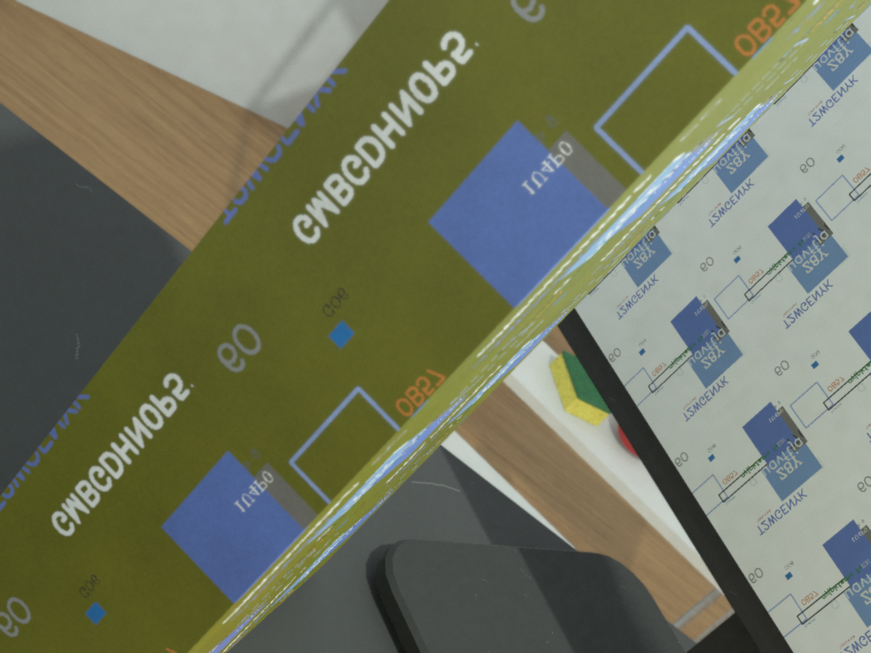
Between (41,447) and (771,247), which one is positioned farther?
(771,247)

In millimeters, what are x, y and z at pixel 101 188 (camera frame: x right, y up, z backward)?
(-144, 59, -623)

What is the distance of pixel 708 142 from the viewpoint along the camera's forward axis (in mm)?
327

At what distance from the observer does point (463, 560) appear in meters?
0.580

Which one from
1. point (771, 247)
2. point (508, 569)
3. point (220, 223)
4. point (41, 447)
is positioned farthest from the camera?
point (508, 569)

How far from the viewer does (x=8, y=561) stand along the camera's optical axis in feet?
1.058

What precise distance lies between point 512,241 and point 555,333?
2968 mm

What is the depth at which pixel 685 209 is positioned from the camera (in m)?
0.574

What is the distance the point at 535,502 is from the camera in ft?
8.636

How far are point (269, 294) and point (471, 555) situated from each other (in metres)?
0.325

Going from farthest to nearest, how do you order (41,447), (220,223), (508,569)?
(508,569), (41,447), (220,223)

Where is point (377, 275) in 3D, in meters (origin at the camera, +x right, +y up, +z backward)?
(-0.011, 0.010, -0.271)

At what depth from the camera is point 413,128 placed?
26.1cm

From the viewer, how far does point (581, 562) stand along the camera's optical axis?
0.639 meters

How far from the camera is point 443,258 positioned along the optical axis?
0.265m

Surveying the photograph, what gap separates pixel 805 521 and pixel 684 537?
1435mm

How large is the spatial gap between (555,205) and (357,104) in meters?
0.041

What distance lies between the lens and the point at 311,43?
2938 millimetres

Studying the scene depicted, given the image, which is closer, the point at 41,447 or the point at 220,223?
the point at 220,223

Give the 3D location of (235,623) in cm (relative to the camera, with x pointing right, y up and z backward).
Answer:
(-5.1, -7.6, -36.9)

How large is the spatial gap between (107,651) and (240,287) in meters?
0.093

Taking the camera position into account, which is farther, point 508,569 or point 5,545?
point 508,569

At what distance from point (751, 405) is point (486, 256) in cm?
30.1
